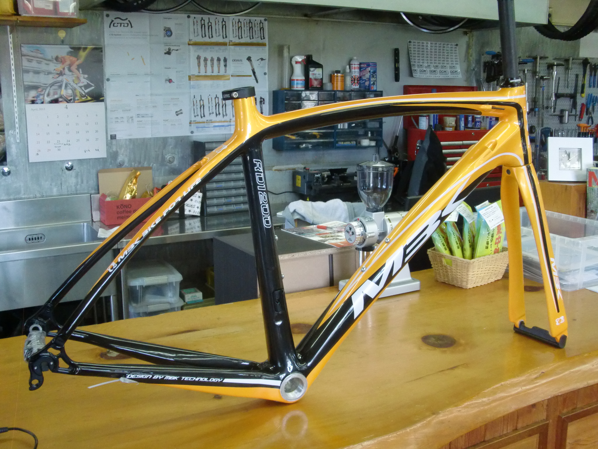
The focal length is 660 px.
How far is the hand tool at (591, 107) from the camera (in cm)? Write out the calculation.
Edge pixels: (593, 94), (587, 123)
True span parallel to the image plane ≈ 25.1 cm
Span in the image = sqrt((593 - 587)^2 + (123 - 94)^2) = 30 px
Distance = focal length * true span / span in the image = 660 * 25.1 / 30 = 552.2 cm
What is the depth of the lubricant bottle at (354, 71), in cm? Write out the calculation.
Edge pixels: (354, 57), (354, 89)
True span parallel to the image plane ≈ 20.8 cm
Span in the image = 89 - 57 = 32 px
Distance = focal length * true span / span in the image = 660 * 20.8 / 32 = 429.0 cm
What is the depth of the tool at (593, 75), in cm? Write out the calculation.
Edge pixels: (593, 63), (593, 87)
True span parallel to the image plane ≈ 20.6 cm
Span in the image = 87 - 63 = 24 px
Distance = focal length * true span / span in the image = 660 * 20.6 / 24 = 566.5 cm
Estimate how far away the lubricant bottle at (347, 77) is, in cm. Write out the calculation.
Edge pixels: (347, 65), (348, 90)
True span parallel to the image plane ≈ 16.3 cm
Span in the image = sqrt((348 - 347)^2 + (90 - 65)^2) = 25 px
Distance = focal length * true span / span in the image = 660 * 16.3 / 25 = 430.3 cm
